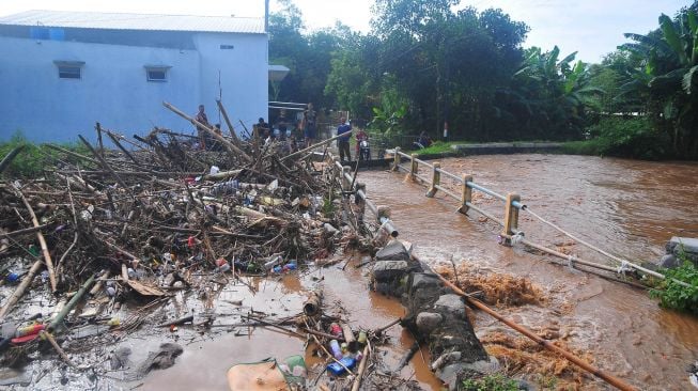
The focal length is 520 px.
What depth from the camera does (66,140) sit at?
57.1ft

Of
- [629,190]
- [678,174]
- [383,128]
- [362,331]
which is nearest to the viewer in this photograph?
[362,331]

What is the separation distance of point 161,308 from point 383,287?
246 centimetres

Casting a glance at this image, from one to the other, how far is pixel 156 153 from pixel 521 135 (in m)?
20.3

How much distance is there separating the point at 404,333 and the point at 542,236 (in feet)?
16.9

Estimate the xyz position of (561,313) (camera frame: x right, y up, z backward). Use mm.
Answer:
(2362, -1311, -5738)

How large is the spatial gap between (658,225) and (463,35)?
13.3 metres

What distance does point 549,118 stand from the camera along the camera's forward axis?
87.4 feet

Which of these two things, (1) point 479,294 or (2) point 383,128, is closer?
(1) point 479,294

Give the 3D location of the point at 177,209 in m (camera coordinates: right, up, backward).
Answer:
(-2.58, -0.22, -7.80)

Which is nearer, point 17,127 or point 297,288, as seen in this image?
point 297,288

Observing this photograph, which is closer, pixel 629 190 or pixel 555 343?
pixel 555 343

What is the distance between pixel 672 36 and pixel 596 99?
23.7 ft

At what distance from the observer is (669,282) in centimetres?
595

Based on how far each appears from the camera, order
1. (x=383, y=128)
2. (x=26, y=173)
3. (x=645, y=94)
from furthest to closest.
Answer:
1. (x=383, y=128)
2. (x=645, y=94)
3. (x=26, y=173)

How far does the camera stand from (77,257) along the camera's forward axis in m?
6.09

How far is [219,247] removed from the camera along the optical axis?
6.93 metres

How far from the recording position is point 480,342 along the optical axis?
4492 millimetres

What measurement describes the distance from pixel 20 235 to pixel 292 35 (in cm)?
3508

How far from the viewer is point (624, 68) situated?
22.0 meters

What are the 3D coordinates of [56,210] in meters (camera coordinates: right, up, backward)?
(-4.01, -0.21, -7.07)

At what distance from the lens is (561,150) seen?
22844 millimetres

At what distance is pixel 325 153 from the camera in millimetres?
13070
